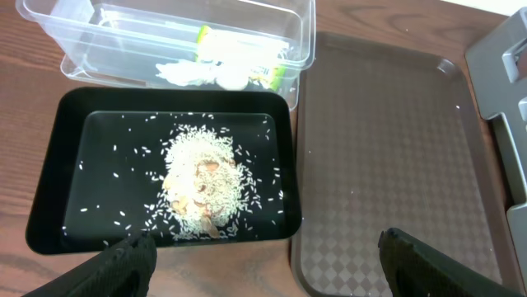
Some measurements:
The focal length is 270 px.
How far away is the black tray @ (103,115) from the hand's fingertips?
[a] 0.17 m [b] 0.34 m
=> b
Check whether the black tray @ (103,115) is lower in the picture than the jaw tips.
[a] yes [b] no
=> b
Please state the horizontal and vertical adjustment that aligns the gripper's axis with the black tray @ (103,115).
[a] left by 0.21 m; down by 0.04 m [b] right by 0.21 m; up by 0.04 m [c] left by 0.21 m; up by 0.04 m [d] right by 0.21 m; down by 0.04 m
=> a
